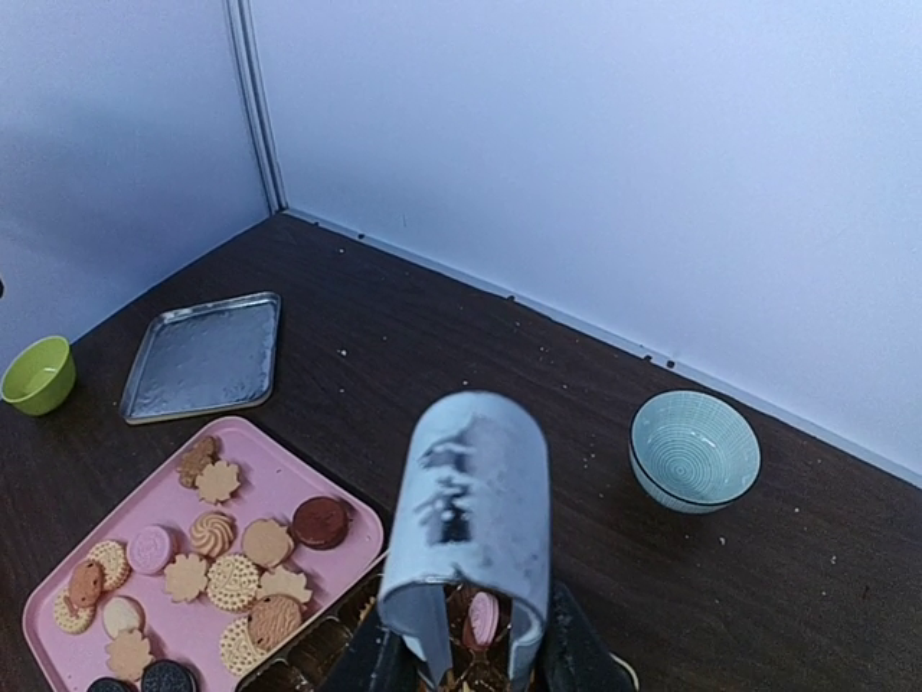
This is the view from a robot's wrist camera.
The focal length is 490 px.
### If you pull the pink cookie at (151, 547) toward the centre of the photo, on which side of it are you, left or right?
Right.

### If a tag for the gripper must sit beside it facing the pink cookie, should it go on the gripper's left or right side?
Left.

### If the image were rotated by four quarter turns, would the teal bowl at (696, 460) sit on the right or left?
Right.

